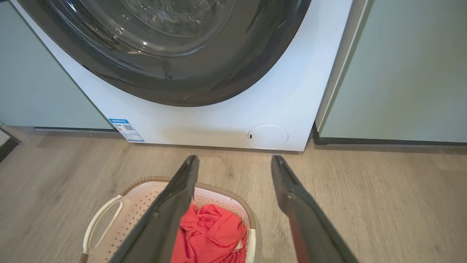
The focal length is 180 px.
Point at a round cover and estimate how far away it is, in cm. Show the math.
Location: (268, 137)
Edge pixels: (249, 136), (288, 136)
Span in pixels = 288 - 249 = 39 px
True span: about 10.9 cm
Distance from the camera = focal length * true span / span in pixels = 180 * 10.9 / 39 = 50.3 cm
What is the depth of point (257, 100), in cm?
41.0
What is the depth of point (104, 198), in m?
0.55
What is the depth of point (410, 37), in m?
0.28
